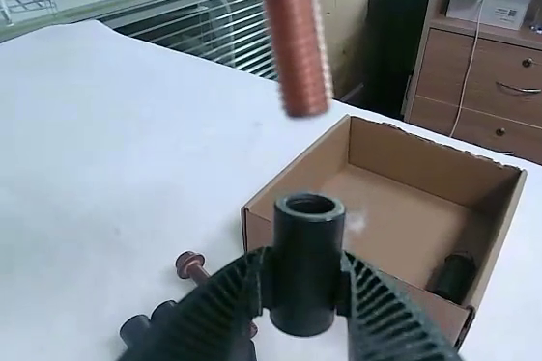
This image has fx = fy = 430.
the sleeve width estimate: 20 mm
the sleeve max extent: 43 mm
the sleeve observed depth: 119 mm
